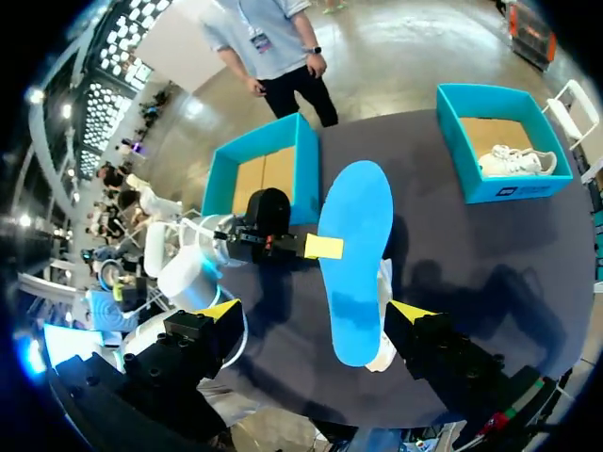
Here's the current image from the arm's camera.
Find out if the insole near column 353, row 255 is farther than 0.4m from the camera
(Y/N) N
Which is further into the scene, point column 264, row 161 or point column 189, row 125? Point column 189, row 125
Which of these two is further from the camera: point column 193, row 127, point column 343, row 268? Point column 193, row 127
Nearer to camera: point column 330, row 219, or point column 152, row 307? Point column 330, row 219
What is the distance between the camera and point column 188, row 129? 3.06m
